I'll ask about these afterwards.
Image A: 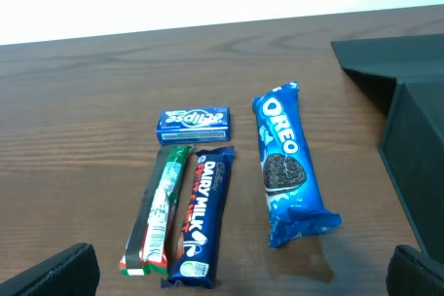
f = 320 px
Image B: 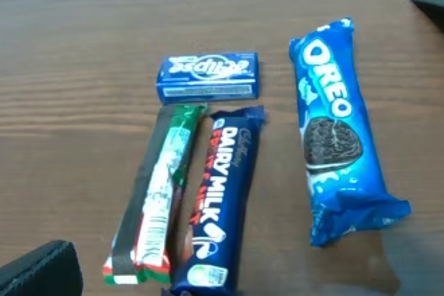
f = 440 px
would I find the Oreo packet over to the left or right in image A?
right
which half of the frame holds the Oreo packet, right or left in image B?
right
